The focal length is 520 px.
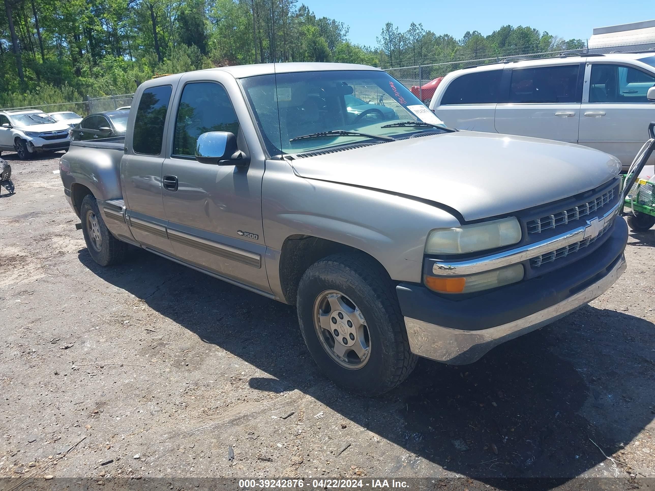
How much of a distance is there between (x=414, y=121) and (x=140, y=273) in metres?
3.47

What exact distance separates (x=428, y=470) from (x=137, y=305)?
3.34 m

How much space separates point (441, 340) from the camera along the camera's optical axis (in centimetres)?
255

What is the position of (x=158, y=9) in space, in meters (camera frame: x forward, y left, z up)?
(63.19, 20.75, 28.91)

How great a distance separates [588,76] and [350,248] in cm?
579

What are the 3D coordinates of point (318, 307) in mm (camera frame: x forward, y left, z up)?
(3199, 58, -387)

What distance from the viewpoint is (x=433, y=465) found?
253 cm

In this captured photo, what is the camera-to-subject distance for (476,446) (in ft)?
8.61

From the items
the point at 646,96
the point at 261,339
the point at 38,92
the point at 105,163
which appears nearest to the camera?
the point at 261,339

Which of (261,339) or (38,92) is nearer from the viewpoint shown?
(261,339)

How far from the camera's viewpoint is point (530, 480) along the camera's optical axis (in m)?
2.39

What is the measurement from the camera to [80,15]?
53.7 meters

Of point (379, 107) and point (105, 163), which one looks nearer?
point (379, 107)

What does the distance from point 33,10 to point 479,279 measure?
55.0 m

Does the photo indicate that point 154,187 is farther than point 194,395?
Yes

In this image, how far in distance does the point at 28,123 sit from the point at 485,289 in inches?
793

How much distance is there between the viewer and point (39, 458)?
287 cm

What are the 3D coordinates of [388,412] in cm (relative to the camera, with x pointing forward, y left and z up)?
(297, -35, -96)

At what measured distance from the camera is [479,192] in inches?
100

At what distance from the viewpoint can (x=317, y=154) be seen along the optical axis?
3.34 m

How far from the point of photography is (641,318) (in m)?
3.87

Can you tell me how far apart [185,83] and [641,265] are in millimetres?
4436

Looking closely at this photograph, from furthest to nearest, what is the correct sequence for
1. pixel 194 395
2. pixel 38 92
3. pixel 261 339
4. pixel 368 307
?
1. pixel 38 92
2. pixel 261 339
3. pixel 194 395
4. pixel 368 307
